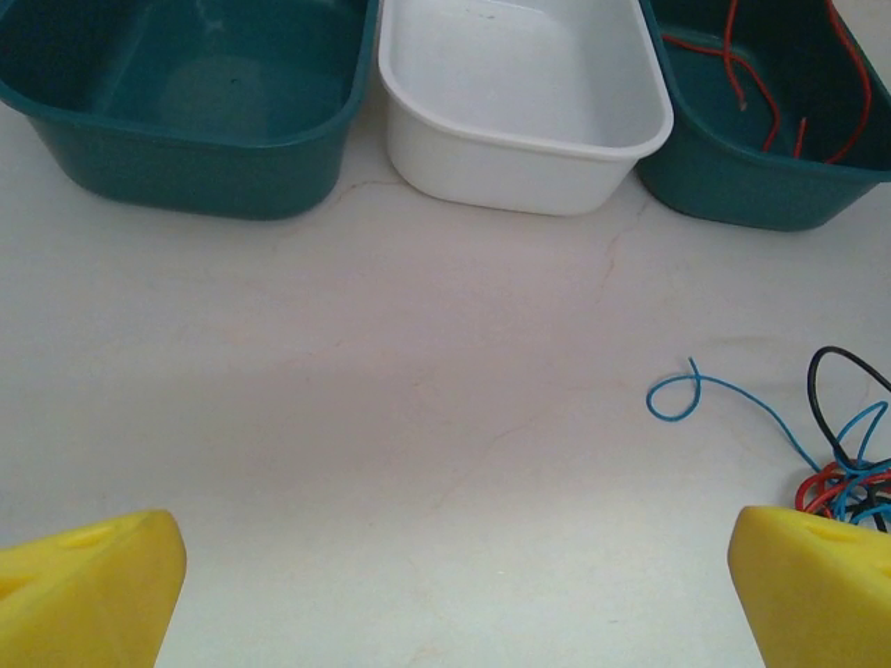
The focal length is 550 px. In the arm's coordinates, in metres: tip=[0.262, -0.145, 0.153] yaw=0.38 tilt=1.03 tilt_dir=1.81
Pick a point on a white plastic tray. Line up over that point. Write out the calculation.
White plastic tray: at (526, 103)
Spot straight below the gripper: (377, 615)
Gap right in the picture ≈ 0.083 m
Gap up in the picture ≈ 0.318 m
Picture right, in the arm's axes = (cos(yaw), sin(yaw)) = (cos(0.38), sin(0.38)) = (0.929, 0.371)
Picture up, in the arm's axes = (-sin(yaw), cos(yaw)) = (-0.371, 0.929)
Move = gap right · picture right + gap up · picture up = 0.083 · (0.929, 0.371) + 0.318 · (-0.371, 0.929) = (-0.041, 0.326) m
New position = tip + move = (0.262, -0.145) + (-0.041, 0.326) = (0.221, 0.181) m
Distance to move = √((-0.041)² + 0.326²) = 0.329 m
Lined up to begin with (within 0.02 m)? 0.329 ≥ 0.02, so no
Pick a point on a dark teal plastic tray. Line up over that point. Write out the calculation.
Dark teal plastic tray: at (215, 107)
Spot straight below the gripper: (377, 615)
Gap right in the picture ≈ -0.115 m
Gap up in the picture ≈ 0.268 m
Picture right, in the arm's axes = (cos(yaw), sin(yaw)) = (cos(0.38), sin(0.38)) = (0.929, 0.371)
Picture up, in the arm's axes = (-sin(yaw), cos(yaw)) = (-0.371, 0.929)
Move = gap right · picture right + gap up · picture up = -0.115 · (0.929, 0.371) + 0.268 · (-0.371, 0.929) = (-0.206, 0.206) m
New position = tip + move = (0.262, -0.145) + (-0.206, 0.206) = (0.056, 0.061) m
Distance to move = √((-0.206)² + 0.206²) = 0.291 m
Lined up to begin with (within 0.02 m)? 0.291 ≥ 0.02, so no
